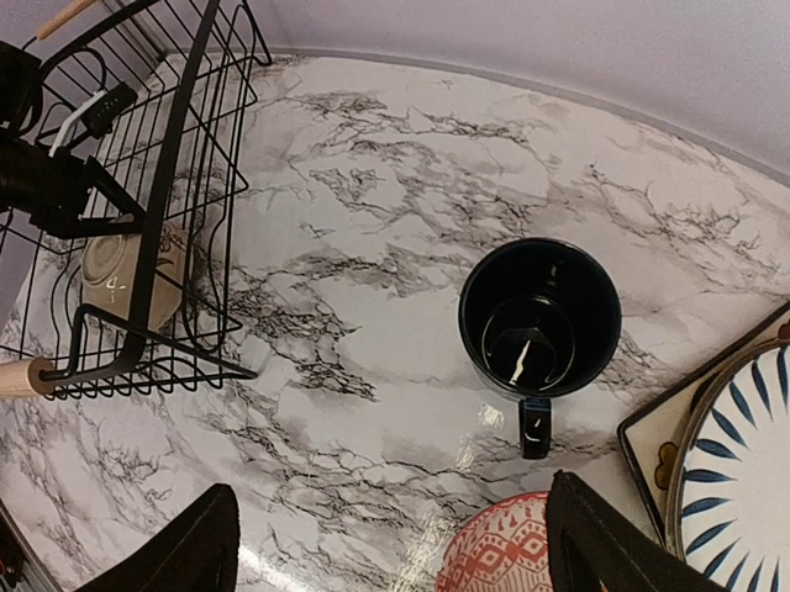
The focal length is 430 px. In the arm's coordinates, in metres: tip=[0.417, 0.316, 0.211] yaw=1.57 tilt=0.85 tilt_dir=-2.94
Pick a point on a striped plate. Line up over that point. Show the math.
Striped plate: at (709, 537)
Where the gripper would land: (452, 469)
Gap right in the picture ≈ 0.175 m
Gap up in the picture ≈ -0.068 m
Picture right, in the arm's axes = (cos(yaw), sin(yaw)) = (cos(1.57), sin(1.57)) = (0.001, 1.000)
Picture up, in the arm's axes = (-sin(yaw), cos(yaw)) = (-1.000, 0.001)
Move = gap right × picture right + gap up × picture up = 0.175 × (0.001, 1.000) + (-0.068) × (-1.000, 0.001) = (0.068, 0.175) m
Target = tip + move = (0.417, 0.316) + (0.068, 0.175) = (0.485, 0.491) m
Distance to move = √(0.068² + 0.175²) = 0.188 m
Lined up before the move (within 0.02 m)? 0.188 ≥ 0.02, so no
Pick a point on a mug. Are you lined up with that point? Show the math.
Mug: at (538, 308)
Where the gripper would land: (452, 469)
Gap right in the picture ≈ 0.068 m
Gap up in the picture ≈ 0.107 m
Picture right, in the arm's axes = (cos(yaw), sin(yaw)) = (cos(1.57), sin(1.57)) = (0.001, 1.000)
Picture up, in the arm's axes = (-sin(yaw), cos(yaw)) = (-1.000, 0.001)
Move = gap right × picture right + gap up × picture up = 0.068 × (0.001, 1.000) + 0.107 × (-1.000, 0.001) = (-0.107, 0.068) m
Target = tip + move = (0.417, 0.316) + (-0.107, 0.068) = (0.310, 0.384) m
Distance to move = √((-0.107)² + 0.068²) = 0.127 m
Lined up (within 0.02 m)? 0.127 ≥ 0.02, so no
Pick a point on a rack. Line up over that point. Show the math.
Rack: at (170, 151)
Where the gripper would land: (452, 469)
Gap right in the picture ≈ -0.148 m
Gap up in the picture ≈ 0.185 m
Picture right, in the arm's axes = (cos(yaw), sin(yaw)) = (cos(1.57), sin(1.57)) = (0.001, 1.000)
Picture up, in the arm's axes = (-sin(yaw), cos(yaw)) = (-1.000, 0.001)
Move = gap right × picture right + gap up × picture up = -0.148 × (0.001, 1.000) + 0.185 × (-1.000, 0.001) = (-0.185, -0.148) m
Target = tip + move = (0.417, 0.316) + (-0.185, -0.148) = (0.232, 0.168) m
Distance to move = √((-0.185)² + (-0.148)²) = 0.237 m
Lined up before the move (within 0.02 m)? 0.237 ≥ 0.02, so no
